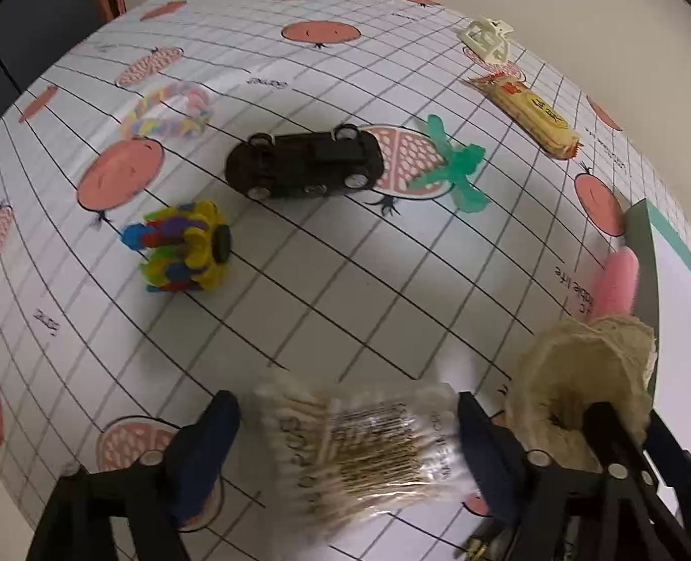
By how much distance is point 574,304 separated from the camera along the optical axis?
15.6cm

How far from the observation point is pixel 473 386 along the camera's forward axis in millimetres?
135

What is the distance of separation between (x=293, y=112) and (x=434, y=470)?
0.207m

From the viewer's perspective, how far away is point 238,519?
10.4cm

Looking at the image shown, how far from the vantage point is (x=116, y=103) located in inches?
7.08

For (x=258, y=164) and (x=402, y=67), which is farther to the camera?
(x=402, y=67)

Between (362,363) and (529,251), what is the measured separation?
0.121m

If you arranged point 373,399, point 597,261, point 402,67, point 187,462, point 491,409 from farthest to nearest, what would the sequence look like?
point 402,67
point 597,261
point 491,409
point 373,399
point 187,462

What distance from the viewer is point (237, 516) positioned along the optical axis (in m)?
0.104

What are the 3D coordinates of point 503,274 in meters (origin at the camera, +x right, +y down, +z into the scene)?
(0.087, -0.005, 0.156)

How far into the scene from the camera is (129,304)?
0.131 meters

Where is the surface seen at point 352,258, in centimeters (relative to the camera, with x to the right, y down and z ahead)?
(0.4, -1.1, 14.9)

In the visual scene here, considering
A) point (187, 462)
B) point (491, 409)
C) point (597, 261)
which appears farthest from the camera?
point (597, 261)

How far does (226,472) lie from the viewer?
111 mm

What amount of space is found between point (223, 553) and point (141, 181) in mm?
212

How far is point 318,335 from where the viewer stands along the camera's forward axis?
13.6 centimetres

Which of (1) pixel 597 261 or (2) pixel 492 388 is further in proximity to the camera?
(1) pixel 597 261

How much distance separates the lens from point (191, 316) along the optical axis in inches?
5.22

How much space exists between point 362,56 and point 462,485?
0.956ft

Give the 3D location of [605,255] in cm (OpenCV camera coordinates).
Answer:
(19.7, -2.6, 17.4)

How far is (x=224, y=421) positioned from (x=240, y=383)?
38mm

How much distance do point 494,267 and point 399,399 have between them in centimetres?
10.2
